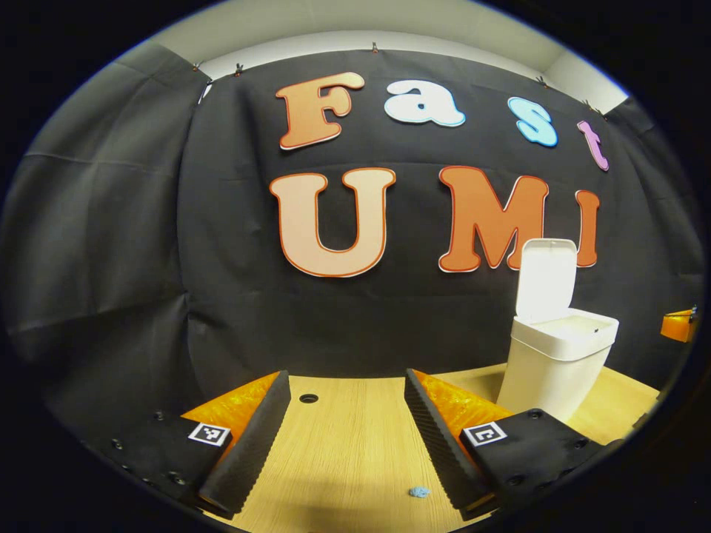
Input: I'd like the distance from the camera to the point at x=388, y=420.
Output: About 0.45 metres.
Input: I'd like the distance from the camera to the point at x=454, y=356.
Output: About 0.61 metres.
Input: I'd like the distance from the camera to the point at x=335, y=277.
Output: About 0.59 metres.
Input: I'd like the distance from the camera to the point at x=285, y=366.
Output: About 0.67 metres.
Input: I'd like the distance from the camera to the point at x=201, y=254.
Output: About 0.50 metres.
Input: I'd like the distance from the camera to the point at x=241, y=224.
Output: About 0.57 metres.
